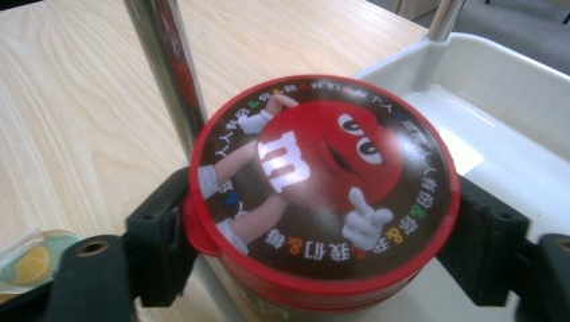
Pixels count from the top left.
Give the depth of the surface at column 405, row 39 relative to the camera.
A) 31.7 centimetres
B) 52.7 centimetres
A
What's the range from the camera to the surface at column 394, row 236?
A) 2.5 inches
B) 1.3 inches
A
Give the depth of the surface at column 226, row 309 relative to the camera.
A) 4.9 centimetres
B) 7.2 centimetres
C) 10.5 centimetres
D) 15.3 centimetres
D
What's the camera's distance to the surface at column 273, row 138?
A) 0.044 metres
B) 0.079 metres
B
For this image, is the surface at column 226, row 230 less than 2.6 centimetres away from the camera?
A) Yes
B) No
B
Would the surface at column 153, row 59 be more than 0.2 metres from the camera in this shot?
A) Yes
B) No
B
